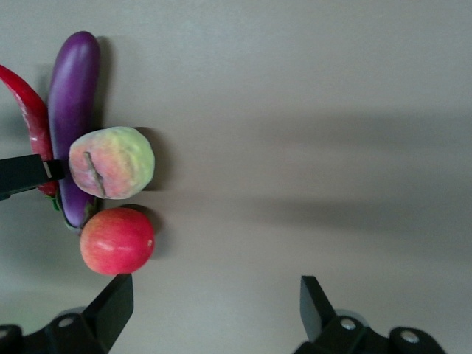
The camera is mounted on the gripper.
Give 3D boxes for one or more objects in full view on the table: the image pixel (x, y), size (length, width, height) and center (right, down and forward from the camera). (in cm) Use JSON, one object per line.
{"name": "green and pink peach", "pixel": [113, 162], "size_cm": [7.1, 6.6, 6.9], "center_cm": [-11.9, -2.0, 29.5]}

